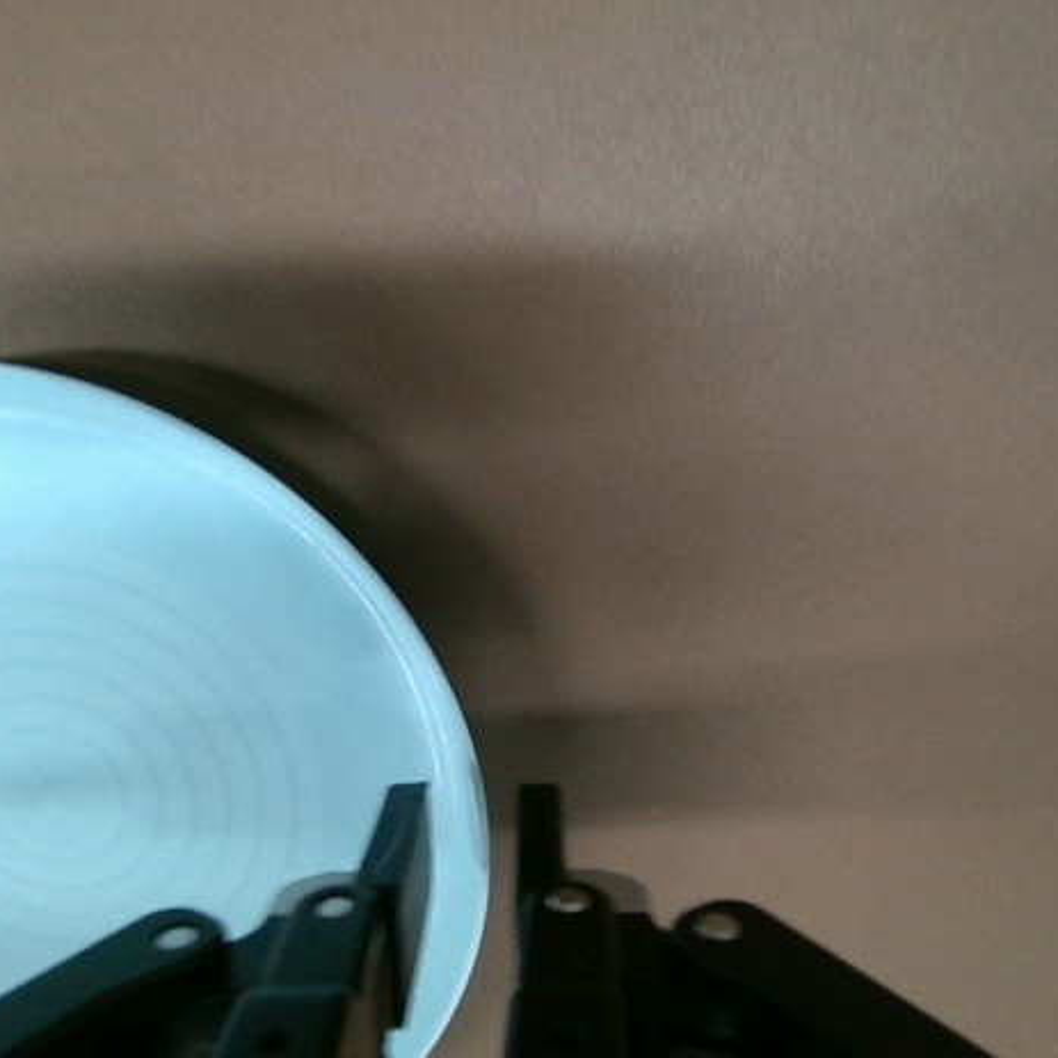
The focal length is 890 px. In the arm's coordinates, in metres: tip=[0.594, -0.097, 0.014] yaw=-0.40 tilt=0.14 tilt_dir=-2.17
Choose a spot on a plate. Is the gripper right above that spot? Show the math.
Plate: pixel (103, 682)
Going straight down, the gripper lands at: (470, 835)
Error right in the image ≈ -0.069 m
Error up in the image ≈ 0.027 m
Image right, in the arm's axes = (cos(yaw), sin(yaw)) = (cos(-0.40), sin(-0.40)) = (0.921, -0.389)
Image up, in the arm's axes = (-sin(yaw), cos(yaw)) = (0.389, 0.921)
Move = error right × image right + error up × image up = -0.069 × (0.921, -0.389) + 0.027 × (0.389, 0.921) = (-0.053, 0.052) m
Target = tip + move = (0.594, -0.097) + (-0.053, 0.052) = (0.541, -0.045) m
Distance to move = √((-0.053)² + 0.052²) = 0.074 m
Lined up (within 0.02 m)? 0.074 ≥ 0.02, so no
